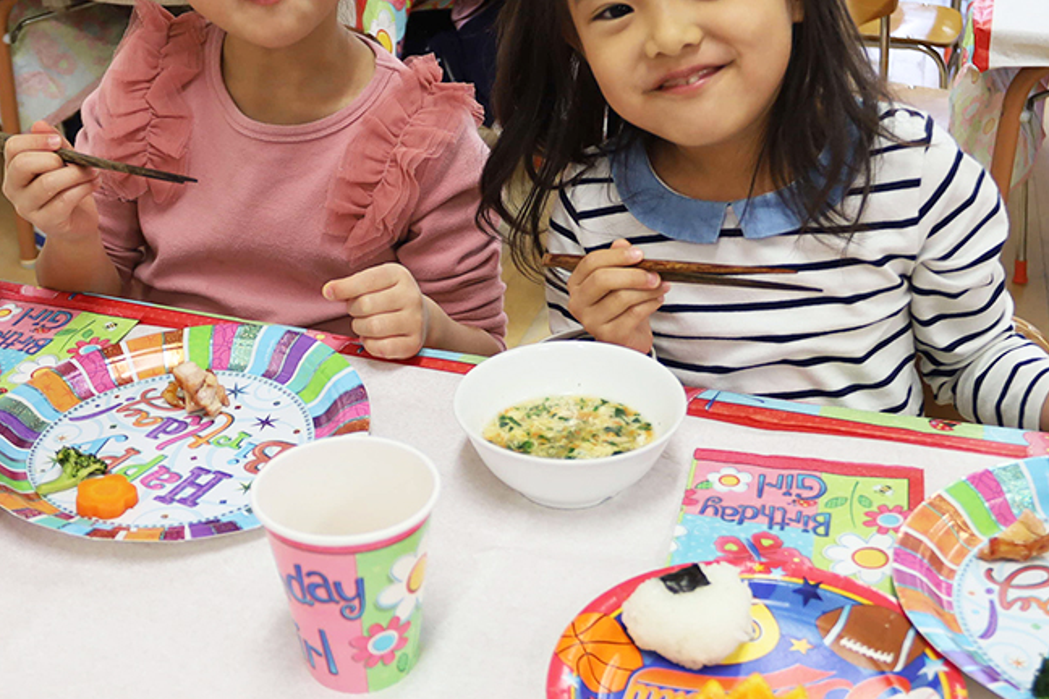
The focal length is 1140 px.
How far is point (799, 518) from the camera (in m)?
0.831
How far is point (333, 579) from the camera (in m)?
0.682
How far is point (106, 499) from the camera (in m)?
0.856
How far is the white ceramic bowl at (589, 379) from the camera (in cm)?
94.8
